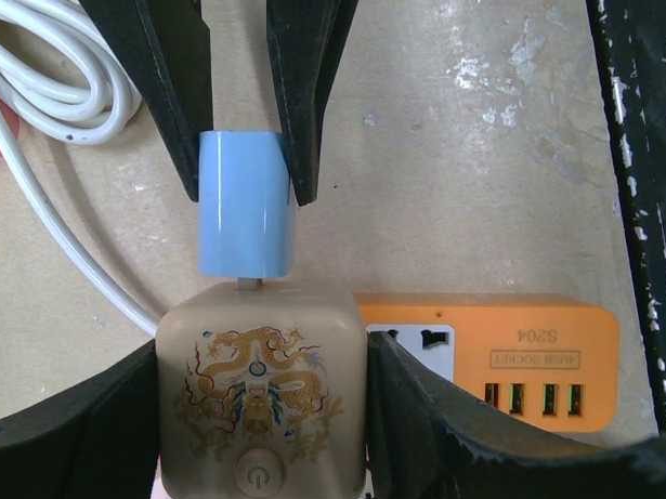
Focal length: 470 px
### Which way should the gripper move sideways to bump into the orange power strip at column 523, row 346, right or left, from the camera's view?
Right

### If the camera turned away from the orange power strip at column 523, row 346 by mistake, from which edge of the view would the orange power strip at column 523, row 346 leave, left or right?
Right

